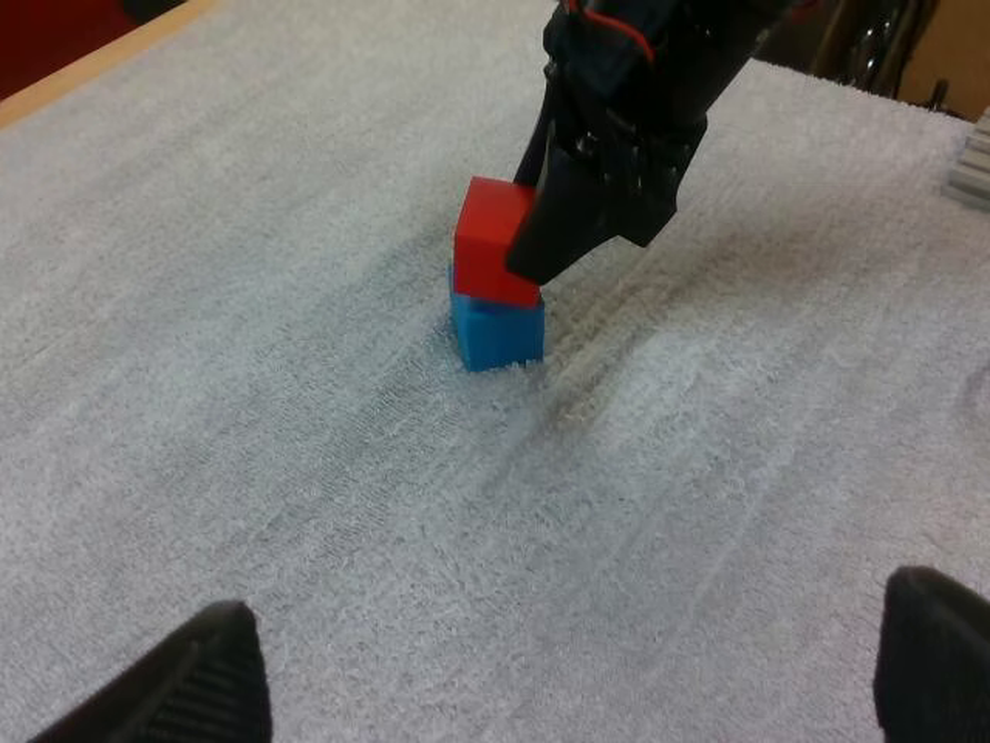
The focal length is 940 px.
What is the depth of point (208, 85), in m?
0.651
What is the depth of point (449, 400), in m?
0.442
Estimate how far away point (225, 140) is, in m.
0.606
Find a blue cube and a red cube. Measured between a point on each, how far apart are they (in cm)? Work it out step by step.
Blue cube: at (497, 333), depth: about 44.0 cm
Red cube: at (497, 205), depth: about 41.0 cm
Difference across the image: about 5.4 cm
Depth difference = 44.0 - 41.0 = 3.0 cm
Straight-line distance = sqrt(difference across the image^2 + depth difference^2) = sqrt(5.4^2 + 3.0^2) = 6.2 cm
